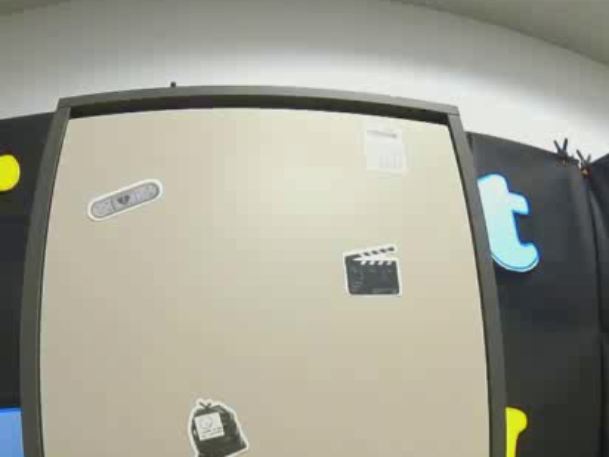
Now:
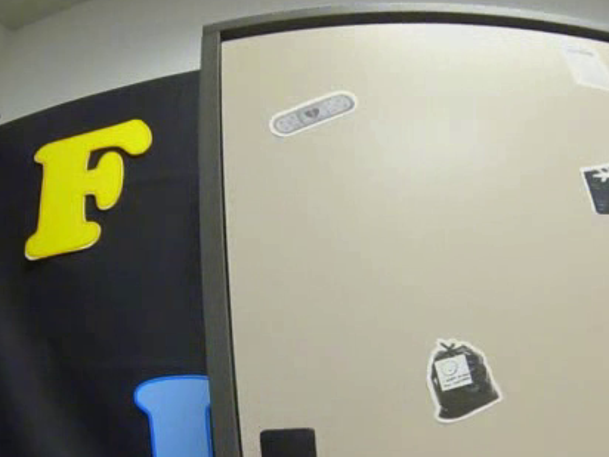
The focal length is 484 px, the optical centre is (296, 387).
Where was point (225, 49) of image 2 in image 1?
[70, 127]
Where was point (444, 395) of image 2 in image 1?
[201, 444]
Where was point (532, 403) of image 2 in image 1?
[277, 451]
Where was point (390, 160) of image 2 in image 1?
[180, 245]
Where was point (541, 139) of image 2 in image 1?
[316, 227]
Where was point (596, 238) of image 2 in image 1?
[347, 316]
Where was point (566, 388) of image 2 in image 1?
[307, 440]
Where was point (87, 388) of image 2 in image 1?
out of view
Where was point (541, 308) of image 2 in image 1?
[288, 374]
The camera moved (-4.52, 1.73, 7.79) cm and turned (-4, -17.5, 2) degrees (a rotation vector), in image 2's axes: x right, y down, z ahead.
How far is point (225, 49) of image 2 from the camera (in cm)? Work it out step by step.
Same point in image 1: (70, 127)
Lens distortion: too large to triangulate
Depth ~ 28.7 cm
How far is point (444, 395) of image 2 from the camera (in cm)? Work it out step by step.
Same point in image 1: (201, 444)
Lens distortion: too large to triangulate
Depth ~ 26.9 cm
